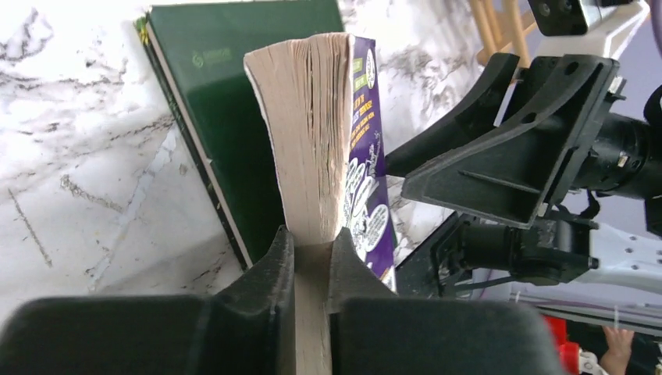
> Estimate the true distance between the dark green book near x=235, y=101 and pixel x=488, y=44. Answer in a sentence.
In the real scene, the dark green book near x=235, y=101 and pixel x=488, y=44 are separated by 44.6 cm, point to point.
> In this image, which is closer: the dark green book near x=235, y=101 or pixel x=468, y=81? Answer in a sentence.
Depth-wise, of the dark green book near x=235, y=101 and pixel x=468, y=81, the nearer is the dark green book near x=235, y=101.
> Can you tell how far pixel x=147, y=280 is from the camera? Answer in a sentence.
Seen from the camera, pixel x=147, y=280 lies at a depth of 15.7 cm.
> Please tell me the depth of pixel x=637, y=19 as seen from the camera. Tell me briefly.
In camera coordinates, pixel x=637, y=19 has a depth of 19.2 cm.
